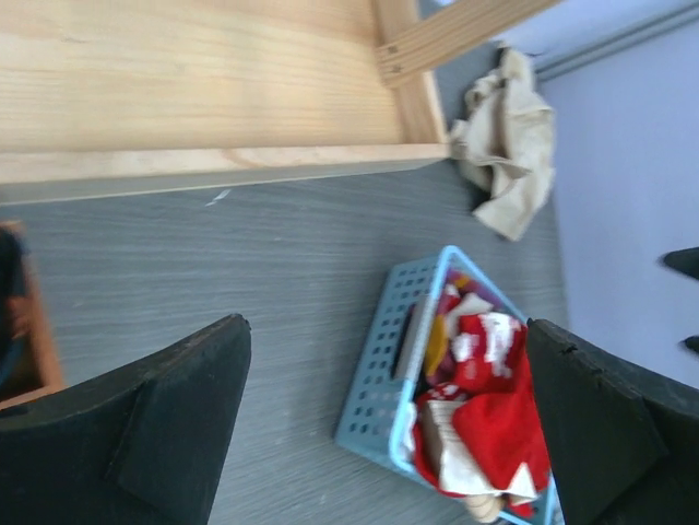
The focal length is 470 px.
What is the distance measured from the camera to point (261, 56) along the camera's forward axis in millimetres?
428

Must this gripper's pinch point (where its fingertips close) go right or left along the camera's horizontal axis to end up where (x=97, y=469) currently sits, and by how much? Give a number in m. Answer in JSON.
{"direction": "left", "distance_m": 0.050}

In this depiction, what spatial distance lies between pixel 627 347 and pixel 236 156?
2.422 ft

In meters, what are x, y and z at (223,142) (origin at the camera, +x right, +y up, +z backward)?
(-0.100, 0.096, -0.389)

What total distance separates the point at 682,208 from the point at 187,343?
0.847 meters

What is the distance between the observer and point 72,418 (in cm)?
7.1

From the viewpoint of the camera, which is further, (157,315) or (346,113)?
(346,113)

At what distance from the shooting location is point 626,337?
0.772 m

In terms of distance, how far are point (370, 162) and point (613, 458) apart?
1.262 feet

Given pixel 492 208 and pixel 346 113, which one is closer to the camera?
pixel 346 113

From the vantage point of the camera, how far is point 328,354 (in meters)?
0.437

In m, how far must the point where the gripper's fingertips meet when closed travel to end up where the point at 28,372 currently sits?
0.201

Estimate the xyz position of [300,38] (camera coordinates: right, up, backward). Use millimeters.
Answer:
(-46, 217, -463)

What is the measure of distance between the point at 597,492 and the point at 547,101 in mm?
945

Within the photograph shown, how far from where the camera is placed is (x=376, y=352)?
0.447m

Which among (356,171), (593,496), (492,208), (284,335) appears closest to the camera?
(593,496)

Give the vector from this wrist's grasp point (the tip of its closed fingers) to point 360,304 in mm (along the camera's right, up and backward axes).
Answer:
(1, -23, -326)

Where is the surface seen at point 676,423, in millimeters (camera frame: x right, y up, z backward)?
(48, -24, -64)

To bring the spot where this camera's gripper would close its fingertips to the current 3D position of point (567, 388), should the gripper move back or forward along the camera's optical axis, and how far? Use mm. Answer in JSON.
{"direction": "back", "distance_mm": 42}

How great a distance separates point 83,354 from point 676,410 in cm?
32.4

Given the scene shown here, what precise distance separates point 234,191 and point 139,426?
32.5cm

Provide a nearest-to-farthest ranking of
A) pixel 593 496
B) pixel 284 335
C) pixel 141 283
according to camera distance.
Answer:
1. pixel 593 496
2. pixel 141 283
3. pixel 284 335

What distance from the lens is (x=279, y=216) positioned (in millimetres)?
422

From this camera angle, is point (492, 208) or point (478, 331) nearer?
point (478, 331)

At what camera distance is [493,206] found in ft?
2.099

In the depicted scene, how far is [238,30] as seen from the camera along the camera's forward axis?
0.415 meters

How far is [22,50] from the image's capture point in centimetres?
30.4
